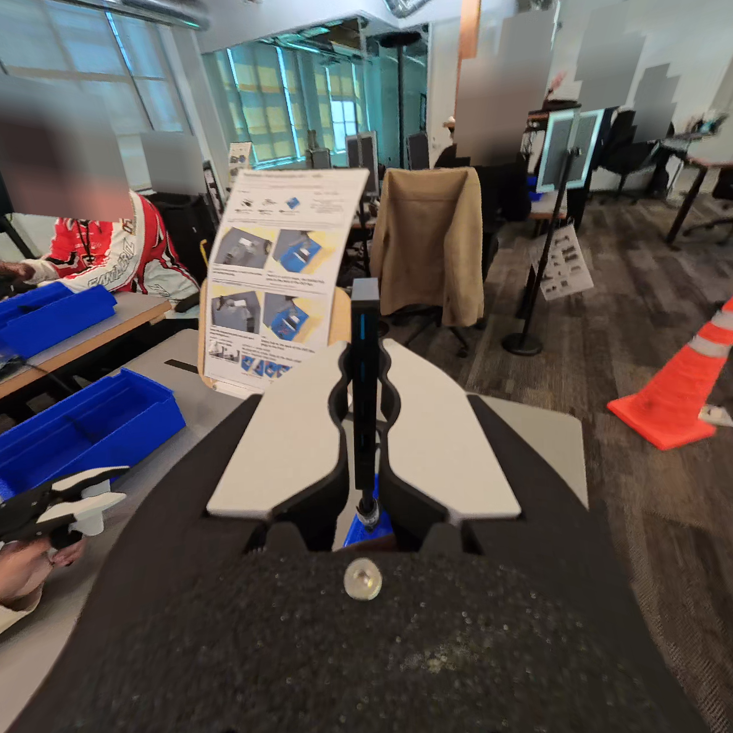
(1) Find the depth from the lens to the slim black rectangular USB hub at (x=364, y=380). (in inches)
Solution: Looks like 5.0 in.
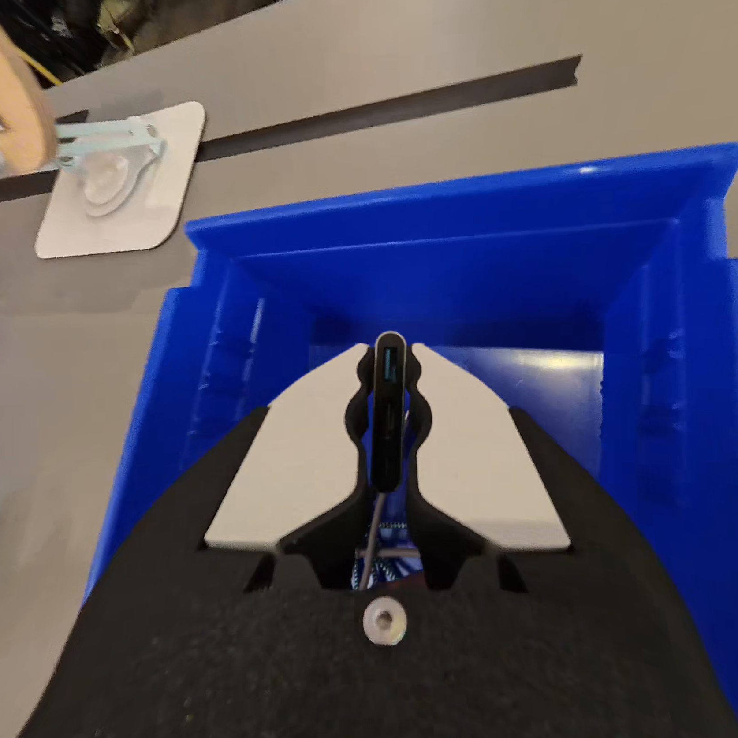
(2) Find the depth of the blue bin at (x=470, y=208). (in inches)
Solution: Looks like 5.2 in.
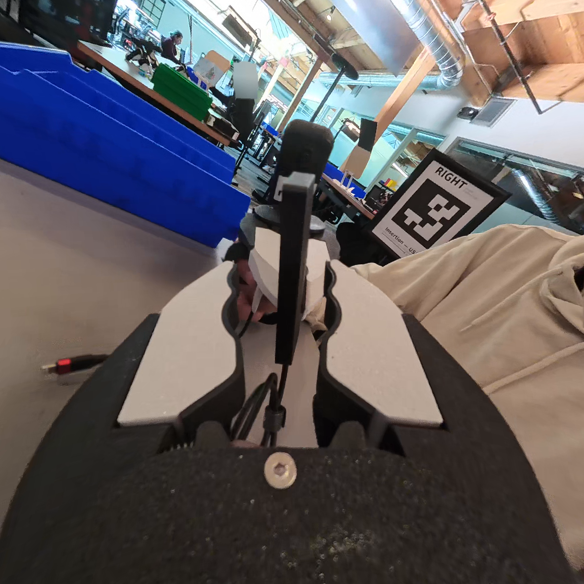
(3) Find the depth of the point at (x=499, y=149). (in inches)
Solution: Looks like 141.7 in.
